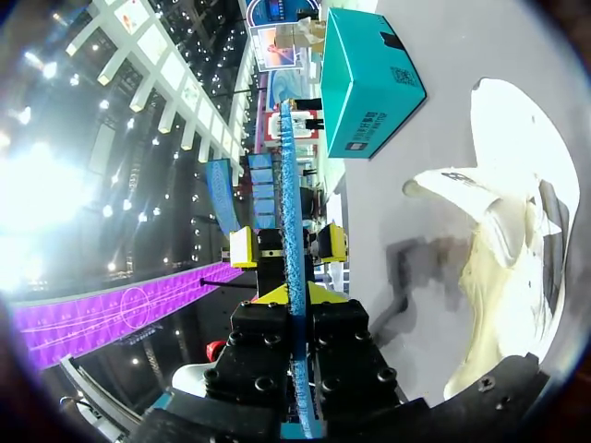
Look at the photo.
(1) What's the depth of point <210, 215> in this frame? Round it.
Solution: Depth: 762 centimetres.
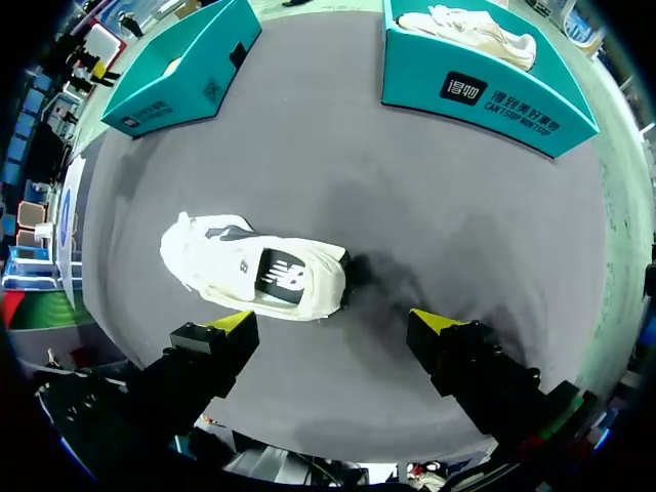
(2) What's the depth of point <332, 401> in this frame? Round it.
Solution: Depth: 26 centimetres.
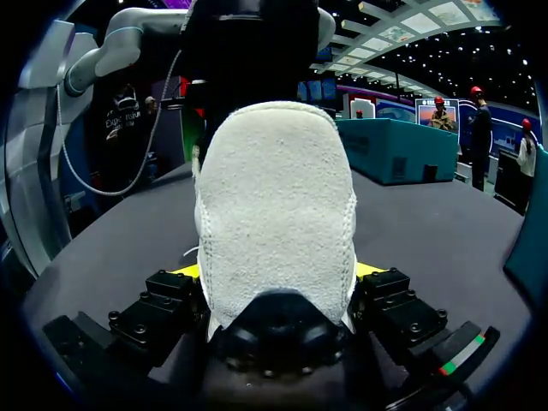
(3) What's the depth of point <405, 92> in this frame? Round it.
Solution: Depth: 544 centimetres.
